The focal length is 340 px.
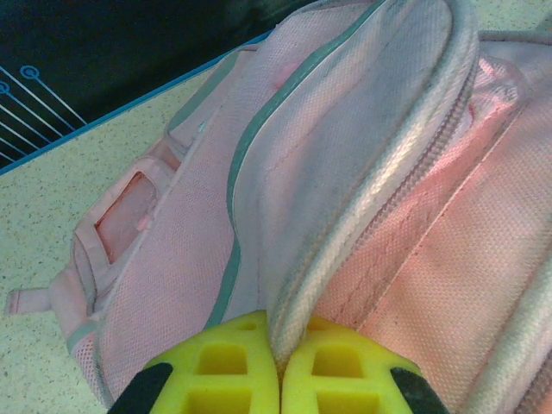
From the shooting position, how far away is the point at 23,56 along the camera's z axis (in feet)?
1.179

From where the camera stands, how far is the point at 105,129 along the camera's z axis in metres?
0.439

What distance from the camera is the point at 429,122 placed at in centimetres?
7.3

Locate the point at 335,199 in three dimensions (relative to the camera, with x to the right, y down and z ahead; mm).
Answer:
(14, -2, 77)

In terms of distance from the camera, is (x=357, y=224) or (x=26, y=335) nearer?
(x=357, y=224)

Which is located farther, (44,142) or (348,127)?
(44,142)

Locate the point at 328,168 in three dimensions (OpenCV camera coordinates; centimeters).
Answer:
(1.4, -1.0, 8.8)

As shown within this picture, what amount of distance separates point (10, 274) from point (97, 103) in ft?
0.768

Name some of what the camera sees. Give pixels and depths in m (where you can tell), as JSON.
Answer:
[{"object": "pink backpack", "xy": [345, 155], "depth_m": 0.085}, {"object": "dark wall", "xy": [112, 44], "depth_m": 0.392}, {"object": "speckled beige tabletop", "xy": [52, 207], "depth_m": 0.407}, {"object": "small framed pocket window", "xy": [121, 216]}, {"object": "blue border strip", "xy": [113, 113], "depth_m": 0.456}]

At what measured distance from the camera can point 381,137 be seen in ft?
0.249

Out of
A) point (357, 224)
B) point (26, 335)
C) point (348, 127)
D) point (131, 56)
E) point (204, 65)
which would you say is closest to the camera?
point (357, 224)

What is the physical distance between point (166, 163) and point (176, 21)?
7.30 inches

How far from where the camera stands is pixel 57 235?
39.2 centimetres

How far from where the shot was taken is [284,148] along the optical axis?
117mm

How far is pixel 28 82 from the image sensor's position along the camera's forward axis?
382 millimetres

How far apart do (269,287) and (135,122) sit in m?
0.419

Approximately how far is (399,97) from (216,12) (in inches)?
16.39

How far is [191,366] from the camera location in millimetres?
64
